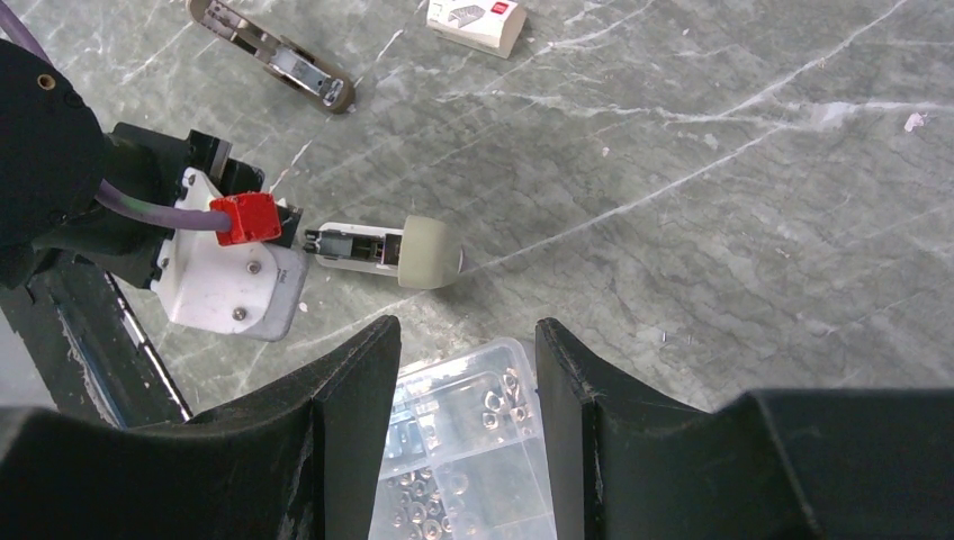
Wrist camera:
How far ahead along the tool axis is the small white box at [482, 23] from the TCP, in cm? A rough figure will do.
Roughly 21 cm

